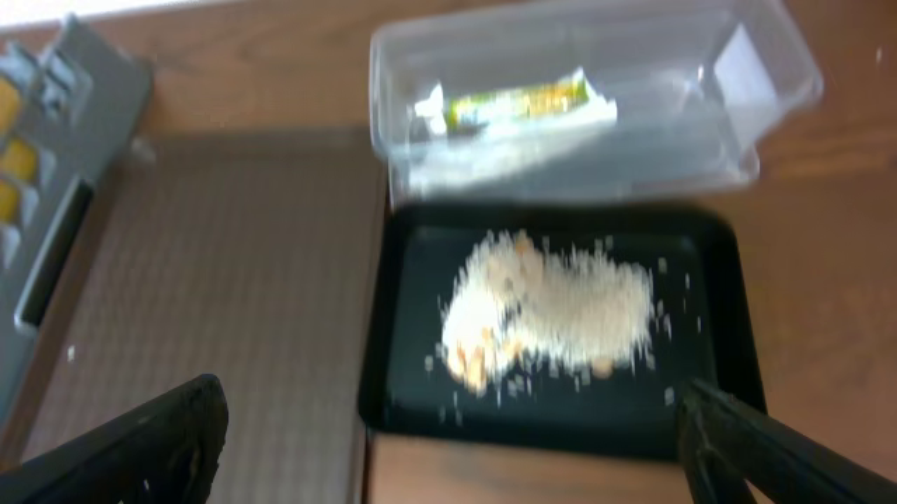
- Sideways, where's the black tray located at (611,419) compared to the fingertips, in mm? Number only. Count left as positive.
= -122
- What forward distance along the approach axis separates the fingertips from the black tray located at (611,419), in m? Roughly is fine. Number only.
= 0.18
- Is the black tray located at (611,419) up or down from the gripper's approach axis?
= down
